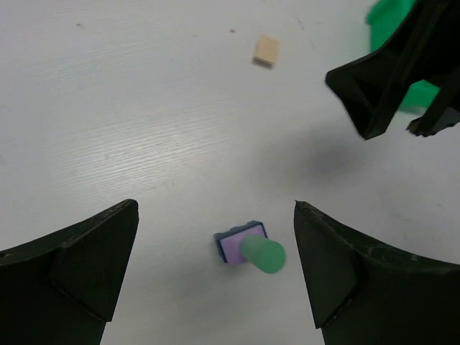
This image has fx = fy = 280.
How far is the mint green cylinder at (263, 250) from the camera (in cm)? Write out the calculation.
Physical span ≈ 2.7 cm
Opposite edges: (256, 266), (269, 239)
Span in pixels = √((269 − 256)² + (266 − 239)²) = 30 px
Depth = focal length × physical span / span in pixels = 280 × 2.7 / 30 = 25.2 cm
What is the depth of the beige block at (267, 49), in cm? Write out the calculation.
Physical span ≈ 3.2 cm
Opposite edges: (257, 46), (278, 53)
Span in pixels = √((278 − 257)² + (53 − 46)²) = 22 px
Depth = focal length × physical span / span in pixels = 280 × 3.2 / 22 = 40.7 cm
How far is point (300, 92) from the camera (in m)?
0.422
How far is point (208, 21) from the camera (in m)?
0.405
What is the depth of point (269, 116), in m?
0.408
